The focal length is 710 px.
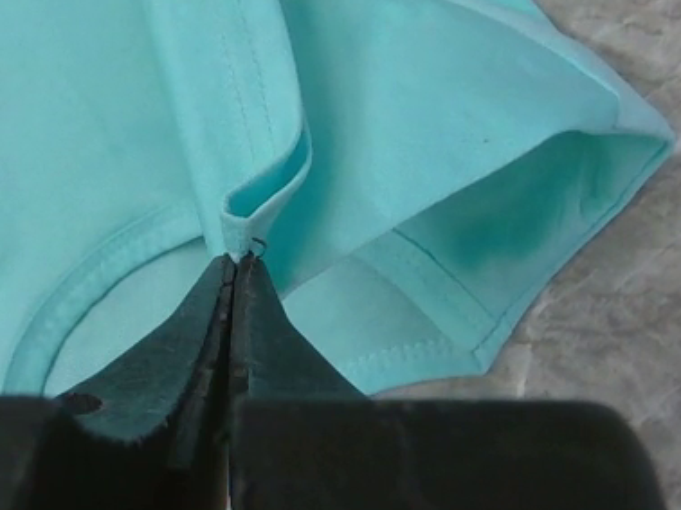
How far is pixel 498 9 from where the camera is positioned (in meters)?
0.210

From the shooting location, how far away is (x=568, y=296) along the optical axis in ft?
0.768

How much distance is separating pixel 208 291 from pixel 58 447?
0.281ft

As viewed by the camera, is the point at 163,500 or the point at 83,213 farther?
the point at 83,213

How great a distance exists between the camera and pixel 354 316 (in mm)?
237

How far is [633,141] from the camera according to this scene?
220 mm

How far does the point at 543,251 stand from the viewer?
0.226 meters

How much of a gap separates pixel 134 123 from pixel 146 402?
0.602 ft

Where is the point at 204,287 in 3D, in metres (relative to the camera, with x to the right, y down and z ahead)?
(-0.024, 0.006, 0.125)

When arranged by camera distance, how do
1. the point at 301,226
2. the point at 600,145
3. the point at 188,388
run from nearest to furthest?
the point at 188,388 < the point at 301,226 < the point at 600,145

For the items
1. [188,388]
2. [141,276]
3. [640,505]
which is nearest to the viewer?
[640,505]

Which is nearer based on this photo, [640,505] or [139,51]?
[640,505]

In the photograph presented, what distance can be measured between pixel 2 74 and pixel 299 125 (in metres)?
0.151

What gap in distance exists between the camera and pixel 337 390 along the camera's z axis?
8.2 cm

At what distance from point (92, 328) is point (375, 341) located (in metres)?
0.101

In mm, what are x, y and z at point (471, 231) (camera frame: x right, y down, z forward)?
(40, -8, 228)

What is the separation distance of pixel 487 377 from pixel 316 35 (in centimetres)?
12.2

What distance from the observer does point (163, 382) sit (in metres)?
0.083

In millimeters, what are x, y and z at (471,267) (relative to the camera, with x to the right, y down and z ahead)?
(40, 3, 229)

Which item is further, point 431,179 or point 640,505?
point 431,179

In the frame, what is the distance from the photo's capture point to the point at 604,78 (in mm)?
196

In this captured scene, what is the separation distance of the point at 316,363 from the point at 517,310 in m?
0.149

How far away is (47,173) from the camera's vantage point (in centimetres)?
24.6
